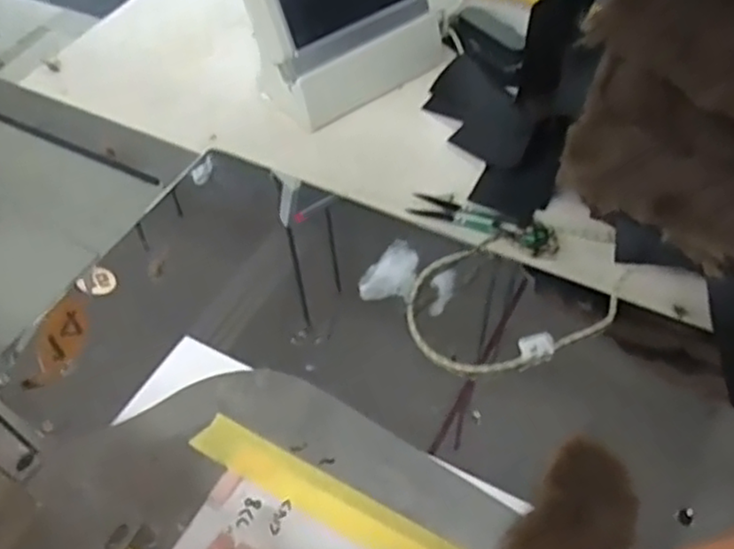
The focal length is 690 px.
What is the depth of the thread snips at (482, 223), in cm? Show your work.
Edge pixels: (414, 196), (558, 247)
Actual size ≈ 11.4 cm
Apparent size = √((558 − 414)² + (247 − 196)²) = 153 px
Depth = focal length × actual size ÷ apparent size = 690 × 11.4 ÷ 153 = 51.4 cm
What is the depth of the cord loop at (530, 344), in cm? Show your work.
Edge pixels: (405, 305), (617, 305)
Actual size ≈ 13.7 cm
Apparent size = 617 − 405 = 212 px
Depth = focal length × actual size ÷ apparent size = 690 × 13.7 ÷ 212 = 44.6 cm
